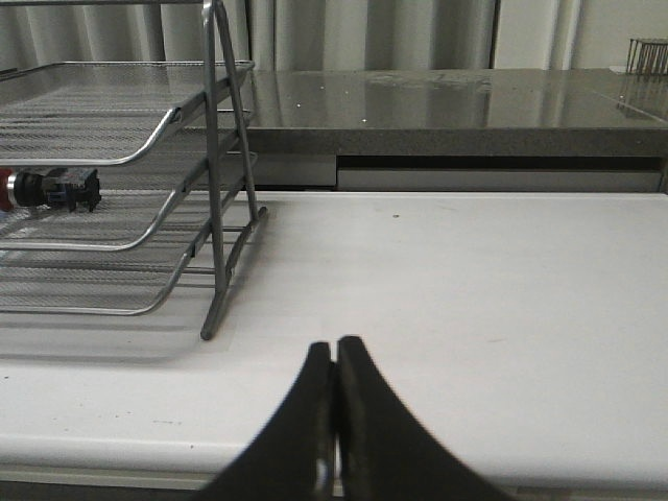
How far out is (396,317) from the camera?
0.463 metres

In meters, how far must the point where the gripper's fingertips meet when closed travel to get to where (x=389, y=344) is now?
0.320

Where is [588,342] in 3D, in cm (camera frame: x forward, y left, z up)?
(42.9, -21.3, -8.6)

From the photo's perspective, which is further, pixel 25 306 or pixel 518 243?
pixel 518 243

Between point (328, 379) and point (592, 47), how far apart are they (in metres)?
1.312

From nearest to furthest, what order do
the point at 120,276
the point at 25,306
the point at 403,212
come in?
the point at 25,306
the point at 120,276
the point at 403,212

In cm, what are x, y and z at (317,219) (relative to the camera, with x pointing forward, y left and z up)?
(65.9, 1.7, 2.4)

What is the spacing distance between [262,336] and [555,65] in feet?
3.485

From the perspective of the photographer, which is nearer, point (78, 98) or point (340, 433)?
point (340, 433)

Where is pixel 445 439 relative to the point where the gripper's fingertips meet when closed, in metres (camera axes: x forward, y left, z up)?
(0.223, -0.072, -0.100)

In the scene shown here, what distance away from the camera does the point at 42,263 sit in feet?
1.797

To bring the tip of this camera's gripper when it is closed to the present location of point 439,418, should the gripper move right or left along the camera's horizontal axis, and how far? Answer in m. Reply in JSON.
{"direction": "right", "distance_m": 0.072}

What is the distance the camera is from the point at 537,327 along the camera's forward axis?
0.447 meters

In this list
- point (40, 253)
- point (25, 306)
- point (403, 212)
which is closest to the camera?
point (25, 306)

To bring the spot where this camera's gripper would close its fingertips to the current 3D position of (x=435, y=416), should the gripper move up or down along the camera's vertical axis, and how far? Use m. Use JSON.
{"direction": "down", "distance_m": 0.091}

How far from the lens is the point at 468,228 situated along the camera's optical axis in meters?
0.631

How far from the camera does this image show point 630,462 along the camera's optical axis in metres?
0.323

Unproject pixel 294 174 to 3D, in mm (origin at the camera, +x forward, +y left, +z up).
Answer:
(746, 52, 92)

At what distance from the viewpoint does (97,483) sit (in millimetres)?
344

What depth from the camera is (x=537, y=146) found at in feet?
2.300

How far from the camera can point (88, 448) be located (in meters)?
0.342

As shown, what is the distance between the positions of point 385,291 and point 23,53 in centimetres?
129.5

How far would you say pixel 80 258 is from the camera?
0.558 meters

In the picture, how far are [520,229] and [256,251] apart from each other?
31.9 centimetres

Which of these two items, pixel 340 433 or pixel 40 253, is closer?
pixel 340 433

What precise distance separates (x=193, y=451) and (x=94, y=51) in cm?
121.8

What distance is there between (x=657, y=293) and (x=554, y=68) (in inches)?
33.45
